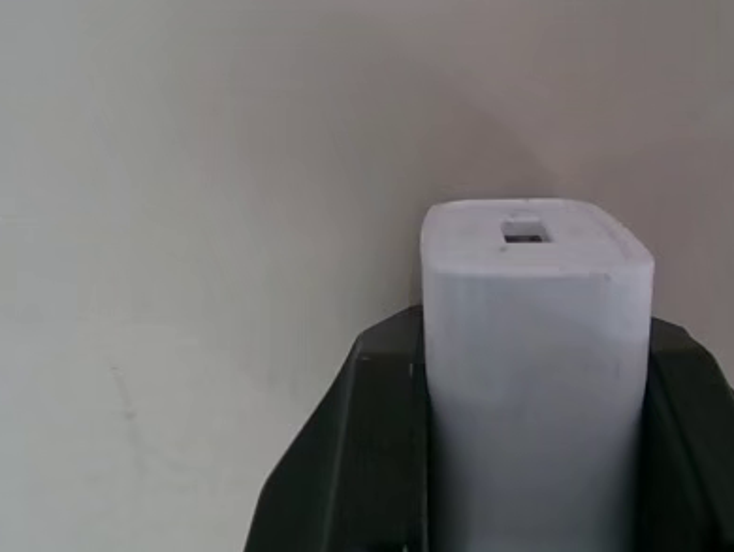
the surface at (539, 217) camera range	8.1 cm
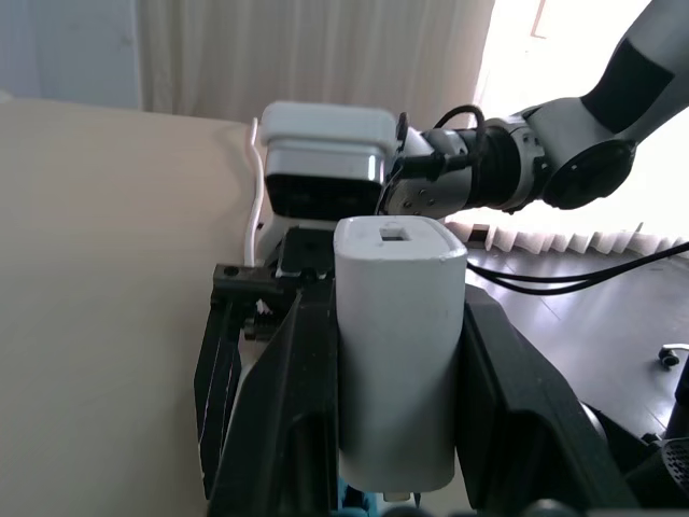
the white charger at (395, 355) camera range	7.0 cm
